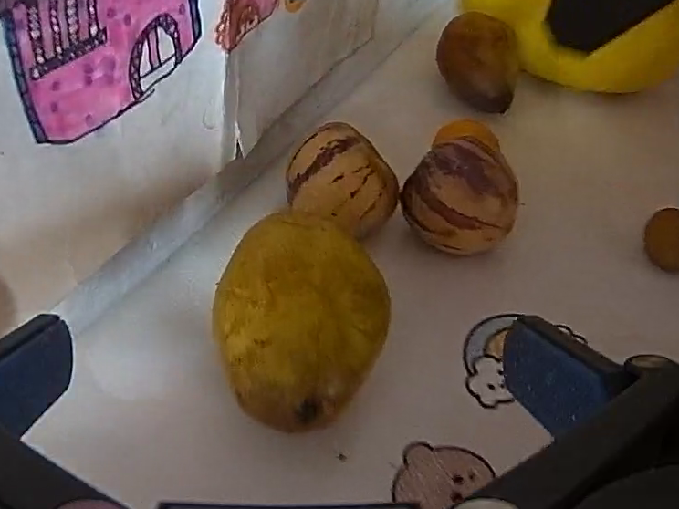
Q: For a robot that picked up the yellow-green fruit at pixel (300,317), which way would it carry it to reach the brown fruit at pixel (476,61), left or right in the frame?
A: Right.
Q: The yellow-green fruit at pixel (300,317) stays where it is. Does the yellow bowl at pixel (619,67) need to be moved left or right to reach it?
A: Left.
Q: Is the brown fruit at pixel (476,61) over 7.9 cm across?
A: Nope.
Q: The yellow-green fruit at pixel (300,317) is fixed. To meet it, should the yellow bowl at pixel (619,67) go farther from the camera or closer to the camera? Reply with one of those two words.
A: Closer.
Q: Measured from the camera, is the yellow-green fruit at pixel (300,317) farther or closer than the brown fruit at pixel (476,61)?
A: Closer.
